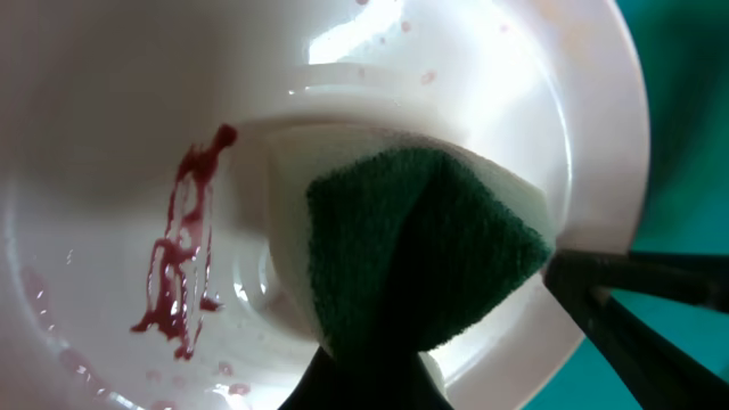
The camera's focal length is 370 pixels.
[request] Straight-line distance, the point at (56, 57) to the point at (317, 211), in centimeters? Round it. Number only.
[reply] 6
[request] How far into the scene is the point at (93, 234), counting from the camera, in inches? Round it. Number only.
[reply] 4
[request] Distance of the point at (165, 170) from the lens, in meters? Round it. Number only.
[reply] 0.09
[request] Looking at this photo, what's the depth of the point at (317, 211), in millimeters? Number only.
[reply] 63
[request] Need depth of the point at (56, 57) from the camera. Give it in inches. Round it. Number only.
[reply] 3
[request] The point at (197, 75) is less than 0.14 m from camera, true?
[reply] yep
